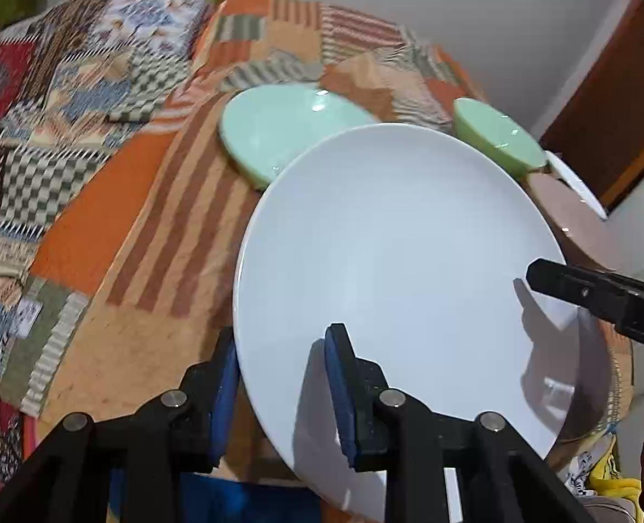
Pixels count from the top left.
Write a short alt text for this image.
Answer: A robotic gripper grasping a white plate over a colourful patchwork cloth with other dishes nearby.
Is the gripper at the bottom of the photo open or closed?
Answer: Open, around the plate's edge
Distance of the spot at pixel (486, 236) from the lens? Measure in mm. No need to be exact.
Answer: ~174 millimeters
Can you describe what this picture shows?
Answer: A black gripper with blue pads holds a large white plate by its edge above a patterned patchwork cloth, with green and brownish dishes behind it.
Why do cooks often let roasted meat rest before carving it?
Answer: Resting helps the meat hold on to its juices, so less runs out when it is cut.
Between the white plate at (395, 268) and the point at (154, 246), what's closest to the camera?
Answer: the white plate
